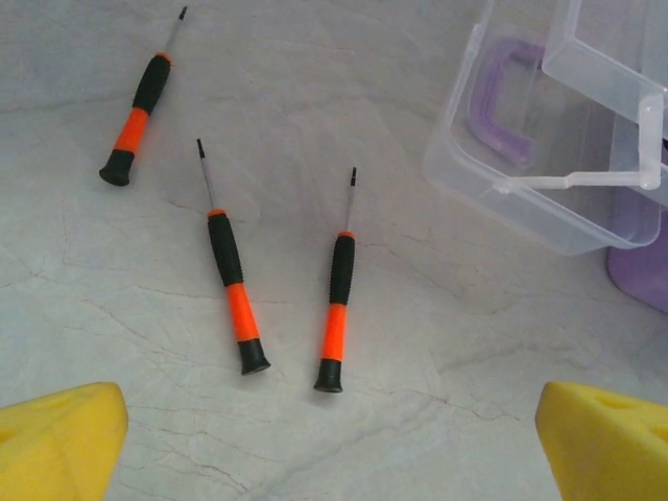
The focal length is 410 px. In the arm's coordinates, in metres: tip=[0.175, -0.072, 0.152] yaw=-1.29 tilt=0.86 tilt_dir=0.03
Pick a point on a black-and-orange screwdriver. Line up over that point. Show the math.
Black-and-orange screwdriver: at (328, 383)
Going straight down, the gripper lands at: (256, 410)
Error right in the image ≈ 0.036 m
Error up in the image ≈ 0.014 m
Image right, in the arm's axes = (cos(yaw), sin(yaw)) = (cos(-1.29), sin(-1.29)) = (0.277, -0.961)
Image up, in the arm's axes = (-sin(yaw), cos(yaw)) = (0.961, 0.277)
Move = error right * image right + error up * image up = 0.036 * (0.277, -0.961) + 0.014 * (0.961, 0.277) = (0.023, -0.031) m
Target = tip + move = (0.175, -0.072) + (0.023, -0.031) = (0.198, -0.103) m
Length of the move = sqrt(0.023^2 + (-0.031)^2) = 0.039 m
Already lined up (within 0.02 m)? 0.039 >= 0.02, so no
